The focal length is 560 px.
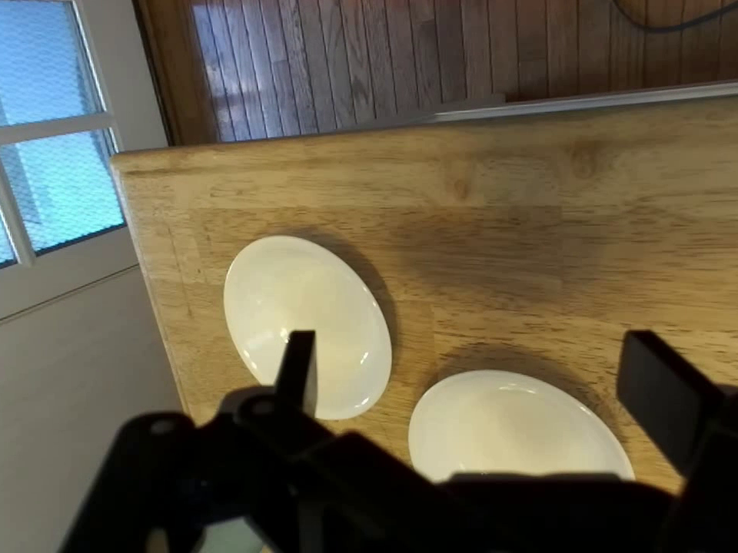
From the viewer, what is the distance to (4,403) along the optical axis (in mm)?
1292

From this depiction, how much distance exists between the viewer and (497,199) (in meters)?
0.312

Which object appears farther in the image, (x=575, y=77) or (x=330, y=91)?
(x=330, y=91)

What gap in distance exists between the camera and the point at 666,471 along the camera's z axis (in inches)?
12.66

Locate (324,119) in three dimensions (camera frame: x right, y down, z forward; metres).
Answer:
(-0.112, -0.399, 1.435)

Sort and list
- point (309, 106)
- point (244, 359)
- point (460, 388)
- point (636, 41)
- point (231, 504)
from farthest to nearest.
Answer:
point (309, 106) > point (636, 41) > point (244, 359) > point (460, 388) > point (231, 504)

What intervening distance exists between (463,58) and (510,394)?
1.024 metres

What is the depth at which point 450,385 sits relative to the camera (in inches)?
13.61

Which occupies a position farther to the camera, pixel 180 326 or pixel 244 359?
pixel 180 326

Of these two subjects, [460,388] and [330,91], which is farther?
[330,91]

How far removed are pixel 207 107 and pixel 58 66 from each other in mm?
382

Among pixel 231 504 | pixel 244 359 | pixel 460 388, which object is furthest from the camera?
pixel 244 359

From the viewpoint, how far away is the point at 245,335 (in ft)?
1.367

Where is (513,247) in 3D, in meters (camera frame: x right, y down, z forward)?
(0.081, -0.016, 0.318)

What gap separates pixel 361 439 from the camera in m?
0.097

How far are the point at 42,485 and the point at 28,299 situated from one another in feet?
1.530

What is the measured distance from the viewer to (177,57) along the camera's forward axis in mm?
1619

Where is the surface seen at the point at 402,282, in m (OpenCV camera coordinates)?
(0.022, 0.004, 0.364)

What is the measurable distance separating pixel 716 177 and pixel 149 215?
1.288 feet

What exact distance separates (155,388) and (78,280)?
0.390 meters

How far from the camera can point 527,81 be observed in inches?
45.66

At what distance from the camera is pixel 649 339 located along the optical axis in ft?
0.485
